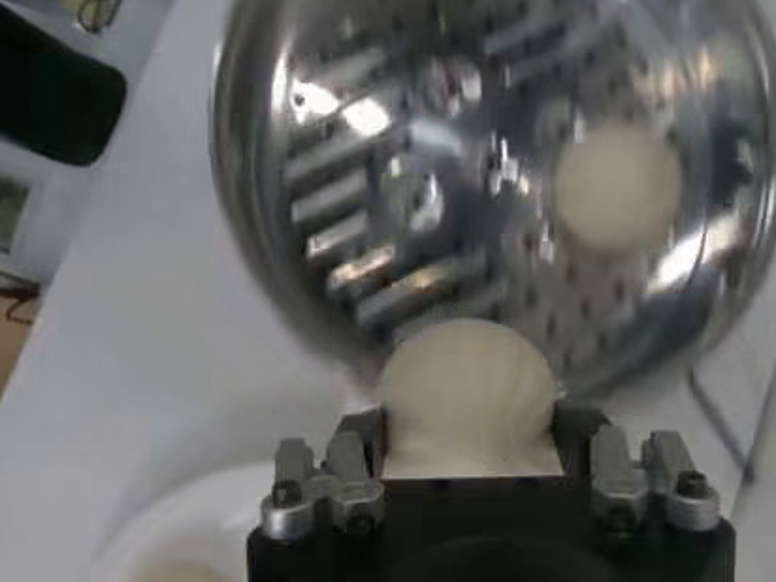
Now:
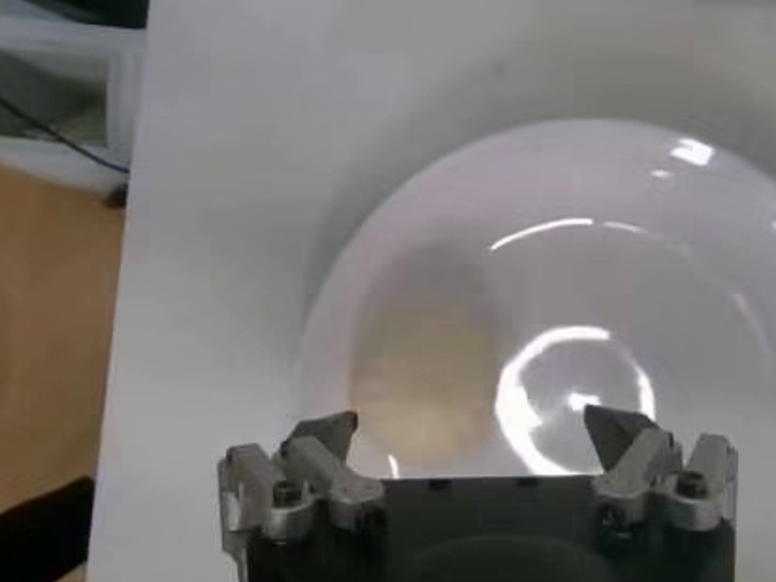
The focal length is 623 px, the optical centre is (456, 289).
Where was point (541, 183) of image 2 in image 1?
hidden
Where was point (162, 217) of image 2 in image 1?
[9, 454]
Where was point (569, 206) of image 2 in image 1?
hidden
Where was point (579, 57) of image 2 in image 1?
[341, 405]
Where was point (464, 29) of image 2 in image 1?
[267, 368]
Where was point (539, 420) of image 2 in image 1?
out of view
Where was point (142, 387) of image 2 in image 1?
out of view
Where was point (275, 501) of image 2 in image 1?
on the gripper
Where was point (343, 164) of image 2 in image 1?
[157, 444]
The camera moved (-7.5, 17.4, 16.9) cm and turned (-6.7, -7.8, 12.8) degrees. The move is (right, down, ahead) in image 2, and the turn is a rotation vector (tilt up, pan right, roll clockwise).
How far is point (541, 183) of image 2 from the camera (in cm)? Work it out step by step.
In image 1: hidden, so can't triangulate
Estimated depth ≈ 33.1 cm
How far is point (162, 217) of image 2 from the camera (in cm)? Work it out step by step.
In image 1: (9, 454)
Lens distortion: small
With the camera's turn undone = (9, 454) rotated by (6.7, 7.8, -12.8) degrees = (171, 444)
Disparity in y = 444 - 217 = 227 px
Pixels from centre = 444 - 289 = 155 px
Depth = (focal length × move down - pixels from centre × move ahead) / disparity = (623 × 17.4 - 155 × 16.9) / 227 = (10840.2 - 2619.5) / 227 = 8220.7 / 227 = 36.2 cm
